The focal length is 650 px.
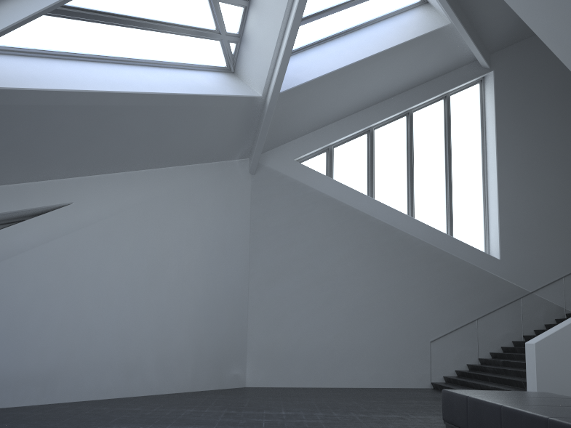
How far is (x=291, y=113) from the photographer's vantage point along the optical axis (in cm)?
1688

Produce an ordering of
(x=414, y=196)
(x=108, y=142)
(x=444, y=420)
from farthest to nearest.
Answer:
(x=414, y=196) → (x=108, y=142) → (x=444, y=420)

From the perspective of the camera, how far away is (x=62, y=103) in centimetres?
1069

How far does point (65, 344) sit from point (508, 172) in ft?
46.2

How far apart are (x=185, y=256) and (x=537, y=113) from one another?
40.6 feet

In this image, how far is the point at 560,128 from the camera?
67.9 ft

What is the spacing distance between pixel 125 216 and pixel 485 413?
818 centimetres

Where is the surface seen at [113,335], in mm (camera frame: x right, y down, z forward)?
(-3371, 2374, 12403)

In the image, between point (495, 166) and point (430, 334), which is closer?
point (430, 334)

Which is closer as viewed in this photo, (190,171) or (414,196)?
(190,171)

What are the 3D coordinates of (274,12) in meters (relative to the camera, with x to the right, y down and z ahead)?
(-0.24, -4.35, 14.14)

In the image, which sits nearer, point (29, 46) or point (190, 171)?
point (29, 46)

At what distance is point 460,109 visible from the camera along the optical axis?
20424 millimetres

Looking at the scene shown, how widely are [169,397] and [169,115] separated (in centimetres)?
574

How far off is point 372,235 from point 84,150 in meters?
8.86

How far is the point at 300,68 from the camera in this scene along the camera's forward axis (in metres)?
16.5

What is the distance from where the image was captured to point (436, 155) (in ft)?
65.2

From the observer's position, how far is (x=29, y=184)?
446 inches

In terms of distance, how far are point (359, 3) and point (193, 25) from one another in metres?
5.13

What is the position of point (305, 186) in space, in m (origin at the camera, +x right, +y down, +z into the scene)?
(0.55, -0.75, 17.71)

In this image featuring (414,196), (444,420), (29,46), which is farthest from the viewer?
(414,196)

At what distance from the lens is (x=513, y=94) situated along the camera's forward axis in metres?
20.4

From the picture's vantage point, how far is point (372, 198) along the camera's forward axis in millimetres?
18272
